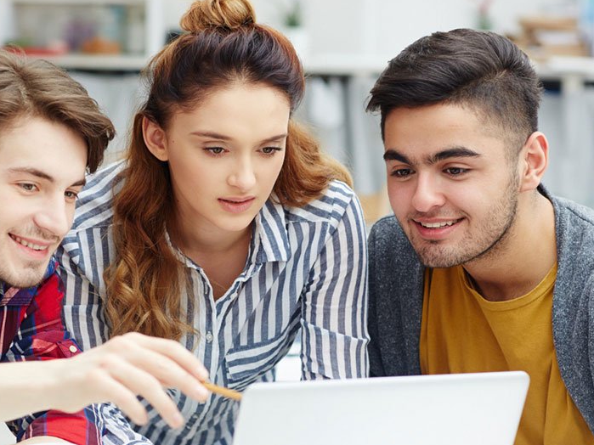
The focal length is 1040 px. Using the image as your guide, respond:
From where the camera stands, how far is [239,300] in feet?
5.33

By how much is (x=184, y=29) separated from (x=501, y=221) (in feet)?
1.81

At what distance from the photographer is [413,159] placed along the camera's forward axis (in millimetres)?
1500

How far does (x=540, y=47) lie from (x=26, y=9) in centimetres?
226

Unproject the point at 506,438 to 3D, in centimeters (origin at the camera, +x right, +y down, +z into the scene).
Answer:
(22, 23, 111)

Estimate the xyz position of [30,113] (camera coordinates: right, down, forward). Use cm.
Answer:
(-34, -14, 133)

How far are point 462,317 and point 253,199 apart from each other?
0.40 metres

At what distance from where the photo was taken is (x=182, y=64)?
1.51 meters

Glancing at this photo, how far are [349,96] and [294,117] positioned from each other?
248cm

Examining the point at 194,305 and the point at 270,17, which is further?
the point at 270,17

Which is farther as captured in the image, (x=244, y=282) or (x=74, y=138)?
(x=244, y=282)

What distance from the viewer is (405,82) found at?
4.91ft

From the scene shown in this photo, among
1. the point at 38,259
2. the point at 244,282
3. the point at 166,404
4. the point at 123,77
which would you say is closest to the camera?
the point at 166,404

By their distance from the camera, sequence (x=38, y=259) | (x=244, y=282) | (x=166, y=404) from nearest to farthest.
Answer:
(x=166, y=404) → (x=38, y=259) → (x=244, y=282)

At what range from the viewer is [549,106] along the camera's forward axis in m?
4.20

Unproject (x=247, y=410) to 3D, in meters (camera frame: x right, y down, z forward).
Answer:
(-0.04, 0.17, 0.93)

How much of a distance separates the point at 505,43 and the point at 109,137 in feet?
2.00

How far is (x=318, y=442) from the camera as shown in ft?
3.23

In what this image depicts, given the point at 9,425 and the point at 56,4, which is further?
the point at 56,4

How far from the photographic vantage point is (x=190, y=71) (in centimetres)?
150

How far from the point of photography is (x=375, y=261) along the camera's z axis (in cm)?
172

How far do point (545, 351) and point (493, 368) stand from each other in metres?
0.11

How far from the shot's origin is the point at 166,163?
1.64 metres
